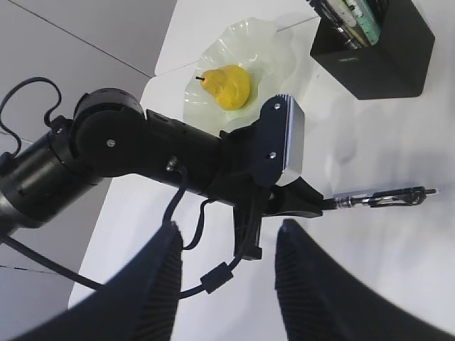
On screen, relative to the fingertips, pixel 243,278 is lower.
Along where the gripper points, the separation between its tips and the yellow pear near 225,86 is 45 cm.
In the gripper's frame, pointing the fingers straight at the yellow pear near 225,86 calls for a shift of 1 cm right and 5 cm down.
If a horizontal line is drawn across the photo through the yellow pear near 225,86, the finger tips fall below it.
